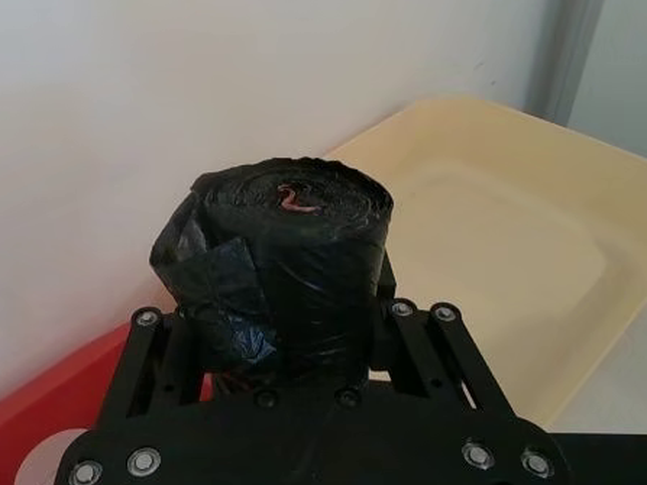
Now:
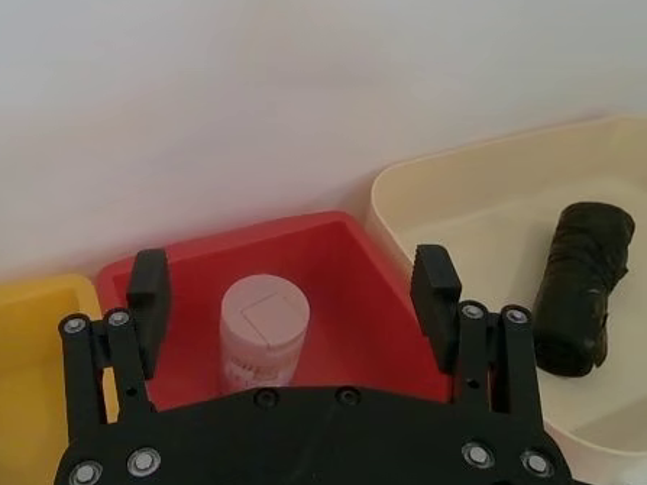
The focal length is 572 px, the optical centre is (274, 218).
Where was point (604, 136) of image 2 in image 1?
[406, 127]
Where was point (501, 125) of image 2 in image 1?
[296, 155]
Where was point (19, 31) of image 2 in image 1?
out of view
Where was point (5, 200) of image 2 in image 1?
out of view
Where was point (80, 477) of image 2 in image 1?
on the gripper
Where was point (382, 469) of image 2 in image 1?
on the gripper
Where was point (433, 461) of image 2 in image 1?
on the gripper
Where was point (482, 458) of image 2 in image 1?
on the gripper
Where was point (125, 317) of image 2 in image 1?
on the gripper
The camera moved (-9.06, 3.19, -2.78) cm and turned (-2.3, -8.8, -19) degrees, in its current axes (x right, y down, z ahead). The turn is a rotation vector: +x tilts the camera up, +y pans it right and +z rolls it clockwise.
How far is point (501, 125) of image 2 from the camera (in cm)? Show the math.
Same point in image 1: (296, 155)
Lens distortion: small
Corrected for the turn = (296, 155) rotated by (2.3, 8.8, 19) degrees = (408, 156)
Parallax in x = 408 − 501 = -93 px
Pixels from centre = 408 − 274 = 134 px
Depth = (focal length × move right − pixels from centre × move ahead) ÷ parallax = (572 × (-9.06) − 134 × (-2.78)) ÷ (-93) = (-5182.32 − (-372.52)) ÷ (-93) = -4809.8 ÷ (-93) = 51.7 cm
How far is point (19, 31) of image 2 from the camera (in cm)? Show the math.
Same point in image 1: out of view, so can't triangulate
Estimated depth ≈ 25.4 cm
